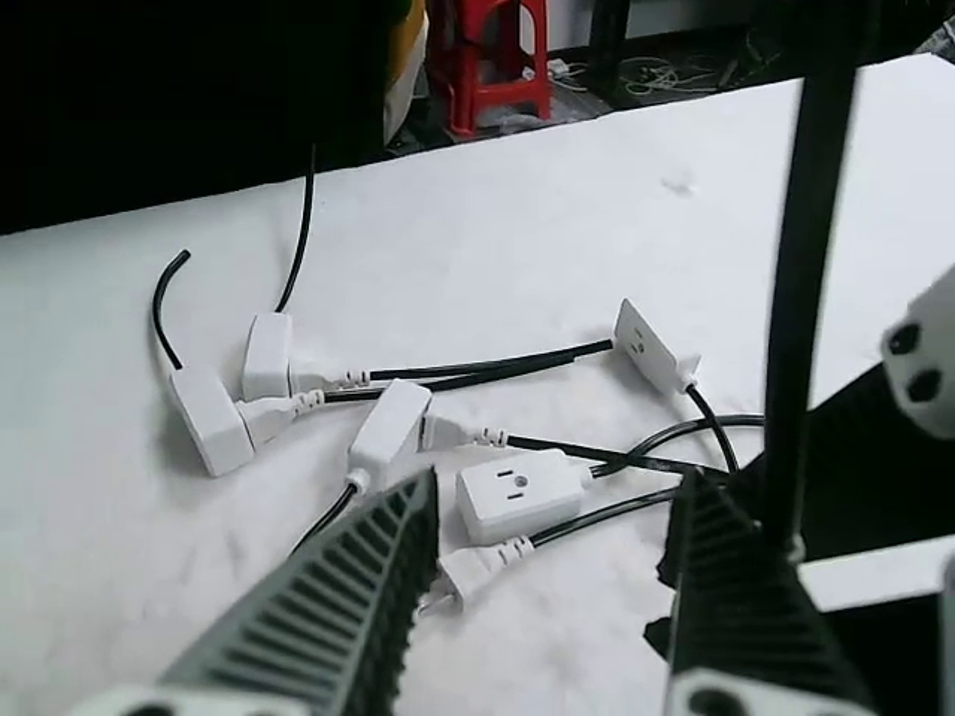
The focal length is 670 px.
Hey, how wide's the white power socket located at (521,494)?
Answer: 3.3 centimeters
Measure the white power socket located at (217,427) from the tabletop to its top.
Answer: 3.0 centimeters
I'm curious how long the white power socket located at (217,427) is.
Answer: 5.3 centimeters
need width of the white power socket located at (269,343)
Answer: 2.0 centimeters
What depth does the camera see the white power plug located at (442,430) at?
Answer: 30.7 centimeters
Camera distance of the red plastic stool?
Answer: 166.8 centimeters
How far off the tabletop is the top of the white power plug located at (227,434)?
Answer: 3.0 centimeters
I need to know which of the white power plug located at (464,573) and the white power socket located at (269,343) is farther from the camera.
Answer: The white power socket
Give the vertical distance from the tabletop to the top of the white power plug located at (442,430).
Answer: 2.4 centimeters
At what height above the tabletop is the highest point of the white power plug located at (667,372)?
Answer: 2.8 centimeters
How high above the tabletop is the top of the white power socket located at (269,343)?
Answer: 3.0 centimeters
